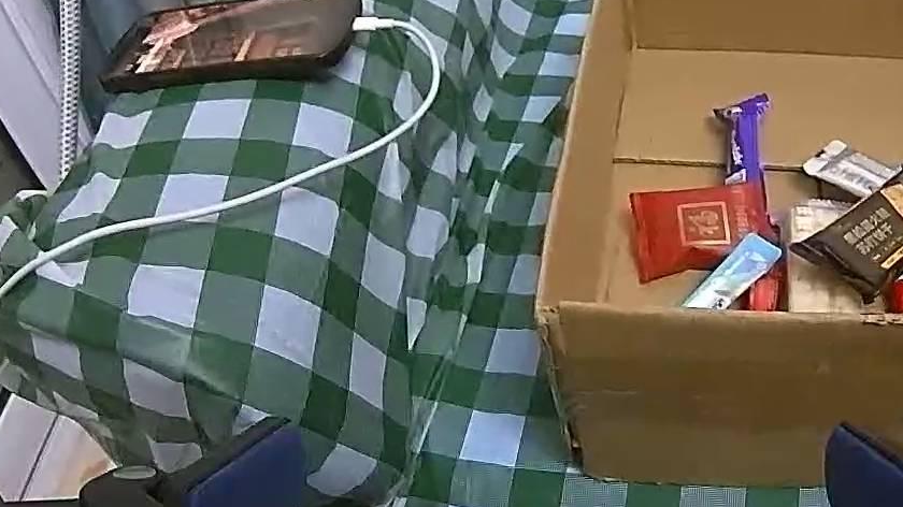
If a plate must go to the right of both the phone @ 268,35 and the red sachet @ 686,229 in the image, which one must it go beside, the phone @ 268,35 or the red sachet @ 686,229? the red sachet
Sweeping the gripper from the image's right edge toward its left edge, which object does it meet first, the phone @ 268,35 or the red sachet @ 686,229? the red sachet
